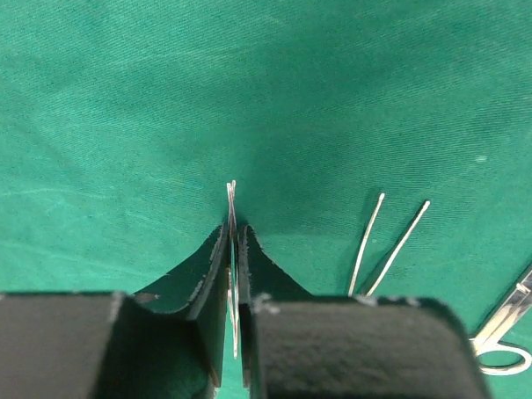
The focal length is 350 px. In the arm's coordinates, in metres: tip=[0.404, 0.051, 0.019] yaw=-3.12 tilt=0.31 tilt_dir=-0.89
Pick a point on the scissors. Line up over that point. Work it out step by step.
Scissors: pixel (502, 321)
Where the gripper would land: (238, 227)
Error right in the picture ≈ 0.122 m
Error up in the picture ≈ -0.038 m
Picture right, in the arm's axes = (cos(yaw), sin(yaw)) = (cos(-3.12), sin(-3.12)) = (-1.000, -0.022)
Picture up, in the arm's axes = (-sin(yaw), cos(yaw)) = (0.022, -1.000)
Move = error right × picture right + error up × picture up = 0.122 × (-1.000, -0.022) + (-0.038) × (0.022, -1.000) = (-0.123, 0.035) m
Goal = tip + move = (0.404, 0.051) + (-0.123, 0.035) = (0.281, 0.086) m
Length of the move = √((-0.123)² + 0.035²) = 0.128 m
Lined up to begin with (within 0.02 m)? 0.128 ≥ 0.02, so no
